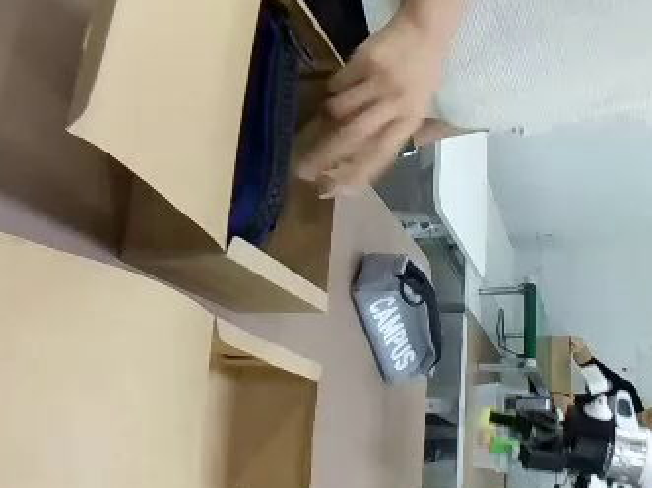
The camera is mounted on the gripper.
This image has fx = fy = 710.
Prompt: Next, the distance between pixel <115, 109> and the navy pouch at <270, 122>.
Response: 243 millimeters

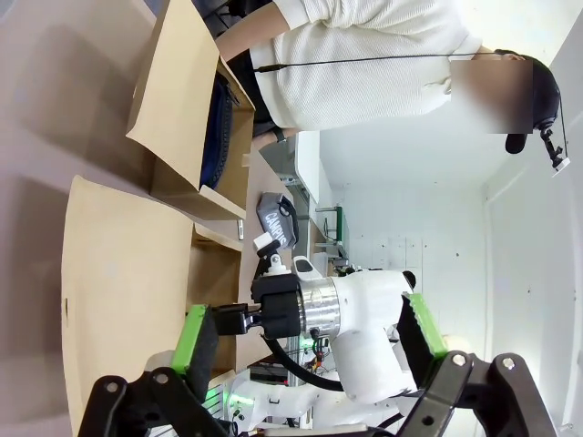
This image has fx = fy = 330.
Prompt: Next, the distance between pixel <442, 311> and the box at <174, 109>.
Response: 3410 millimeters

